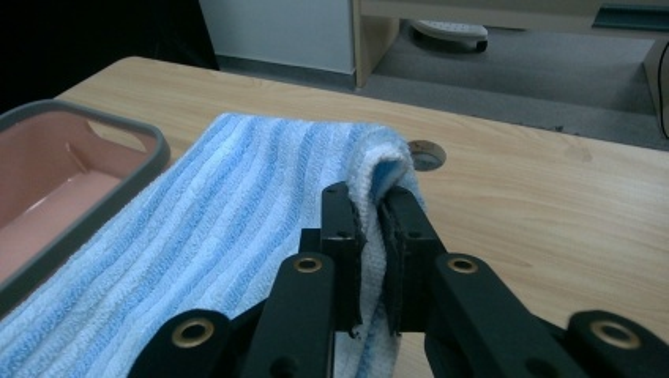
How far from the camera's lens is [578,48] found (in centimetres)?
163.1

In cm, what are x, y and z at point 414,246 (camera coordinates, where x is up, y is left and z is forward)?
(-1.3, -1.7, 7.5)

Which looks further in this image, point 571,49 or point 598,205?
point 571,49

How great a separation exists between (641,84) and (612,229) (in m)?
1.579

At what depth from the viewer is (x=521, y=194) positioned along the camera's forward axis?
31.6cm

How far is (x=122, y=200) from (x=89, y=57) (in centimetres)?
140.6

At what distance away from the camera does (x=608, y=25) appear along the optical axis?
1.049m

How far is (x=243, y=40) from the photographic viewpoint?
5.174 feet

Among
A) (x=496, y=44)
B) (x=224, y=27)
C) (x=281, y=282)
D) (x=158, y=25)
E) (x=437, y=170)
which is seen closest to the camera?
(x=281, y=282)

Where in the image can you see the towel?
(237,219)

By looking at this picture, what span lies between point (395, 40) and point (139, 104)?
1626mm

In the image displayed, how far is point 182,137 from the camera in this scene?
0.421 metres

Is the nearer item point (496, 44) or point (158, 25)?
point (158, 25)

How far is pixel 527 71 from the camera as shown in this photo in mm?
1525

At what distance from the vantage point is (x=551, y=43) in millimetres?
1683

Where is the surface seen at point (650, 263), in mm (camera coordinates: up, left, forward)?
(-57, -240, 258)

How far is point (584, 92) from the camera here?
1.390 metres

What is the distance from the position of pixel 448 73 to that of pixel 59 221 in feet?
5.149
